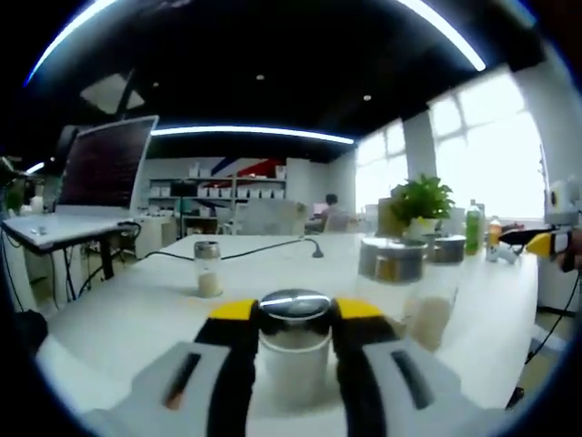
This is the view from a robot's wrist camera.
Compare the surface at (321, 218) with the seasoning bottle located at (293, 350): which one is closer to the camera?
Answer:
That would be the seasoning bottle located at (293, 350).
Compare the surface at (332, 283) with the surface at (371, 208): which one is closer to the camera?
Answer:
That would be the surface at (332, 283).
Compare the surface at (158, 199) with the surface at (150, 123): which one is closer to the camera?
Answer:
That would be the surface at (150, 123).
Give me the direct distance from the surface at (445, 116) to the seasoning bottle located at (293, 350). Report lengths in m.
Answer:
That's roughly 3.17 metres.
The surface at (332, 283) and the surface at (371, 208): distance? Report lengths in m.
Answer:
About 1.01 metres.
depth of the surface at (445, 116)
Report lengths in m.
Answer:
I'd say 1.84 metres.
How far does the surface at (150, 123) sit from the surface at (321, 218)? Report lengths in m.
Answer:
Close to 2.99 metres.
